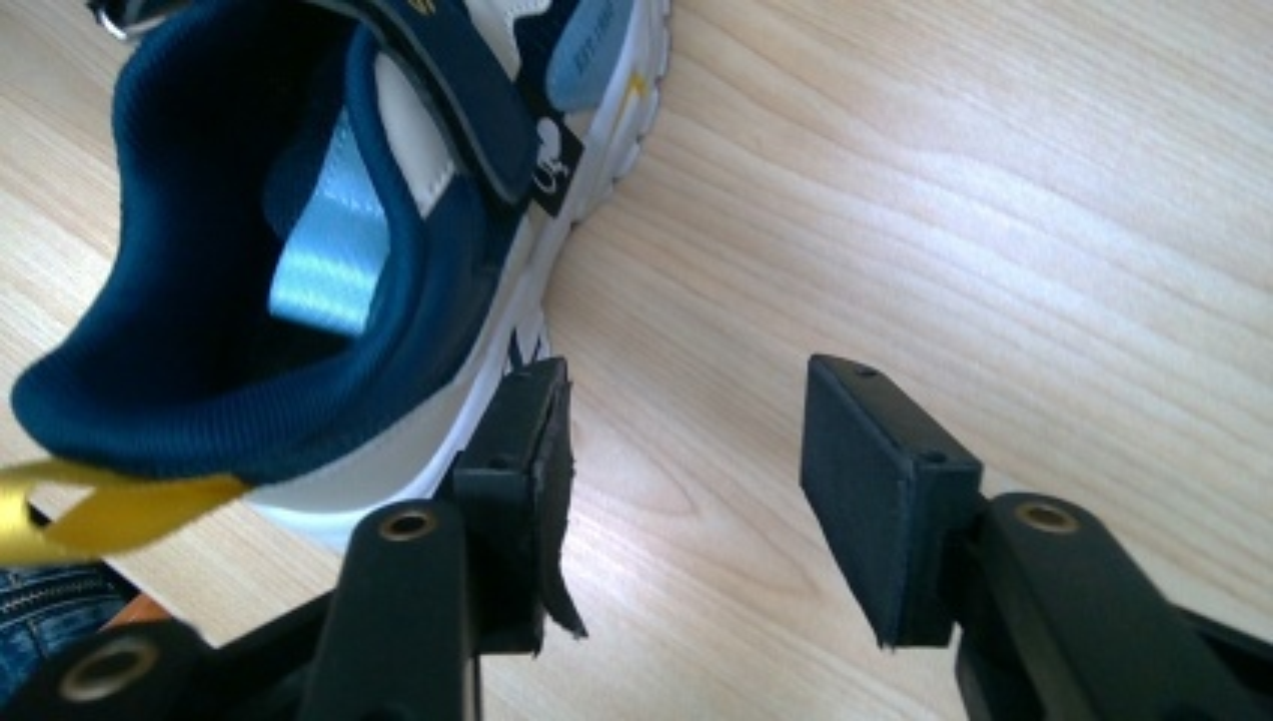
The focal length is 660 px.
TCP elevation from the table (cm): 8
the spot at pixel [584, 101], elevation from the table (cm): 4
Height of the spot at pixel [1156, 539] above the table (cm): 0
